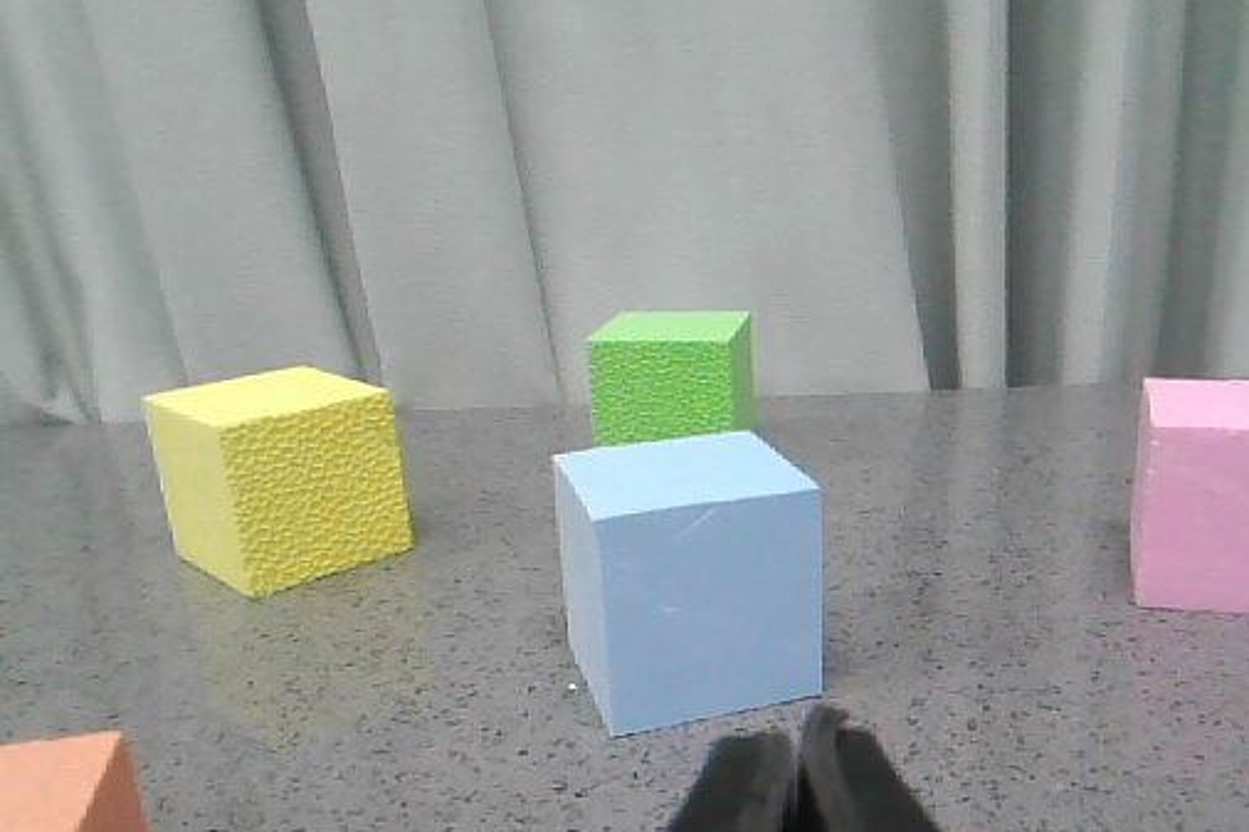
the grainy yellow cube seen at (282, 485) real width (cm): 8.1
dist the grainy yellow cube seen at (282, 485) to the bright green cube seen at (672, 374) (cm): 16.0
the grainy yellow cube seen at (282, 485) distance from viewpoint (cm): 40.4
